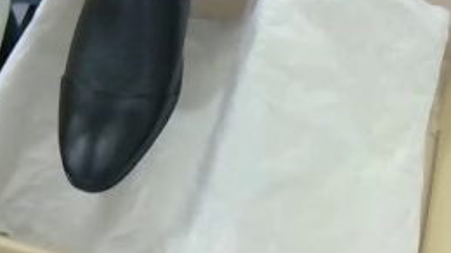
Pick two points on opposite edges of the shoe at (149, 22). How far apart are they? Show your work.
Physical span ≈ 7.9 cm
Edge pixels: (84, 6), (185, 32)
Span in the image = √((185 - 84)² + (32 - 6)²) = 104 px
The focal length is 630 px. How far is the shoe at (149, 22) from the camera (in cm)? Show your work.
Depth = focal length · physical span / span in the image = 630 · 7.9 / 104 = 47.9 cm
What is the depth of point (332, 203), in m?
0.514
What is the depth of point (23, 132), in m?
0.590
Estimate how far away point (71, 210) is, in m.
0.597
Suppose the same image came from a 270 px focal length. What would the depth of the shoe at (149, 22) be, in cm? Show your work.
Depth = focal length · physical span / span in the image = 270 · 7.9 / 104 = 20.5 cm
